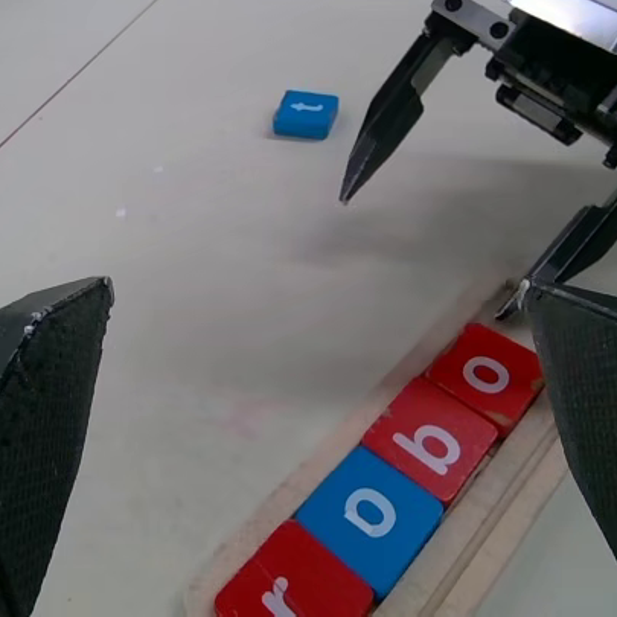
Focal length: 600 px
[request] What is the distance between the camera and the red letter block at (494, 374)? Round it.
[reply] ~8in.
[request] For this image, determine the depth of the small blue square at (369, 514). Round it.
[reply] ~7in.
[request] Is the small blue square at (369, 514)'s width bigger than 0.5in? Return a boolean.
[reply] True
